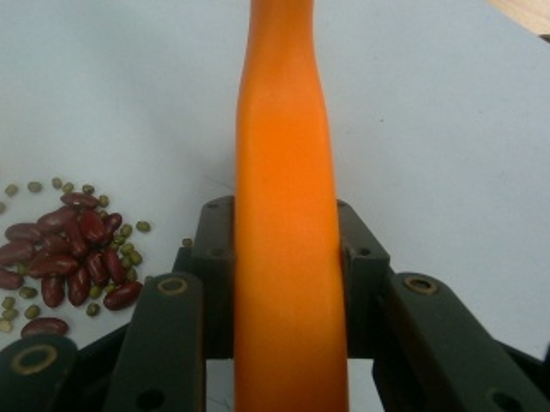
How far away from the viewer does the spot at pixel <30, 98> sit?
Roughly 0.156m

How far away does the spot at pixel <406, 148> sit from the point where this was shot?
Roughly 0.177m

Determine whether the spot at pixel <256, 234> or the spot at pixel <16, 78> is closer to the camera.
The spot at pixel <256, 234>

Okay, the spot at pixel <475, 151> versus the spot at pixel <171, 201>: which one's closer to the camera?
The spot at pixel <171, 201>

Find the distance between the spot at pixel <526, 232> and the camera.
Roughly 0.173m

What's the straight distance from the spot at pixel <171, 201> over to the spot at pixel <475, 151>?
Roughly 0.141m

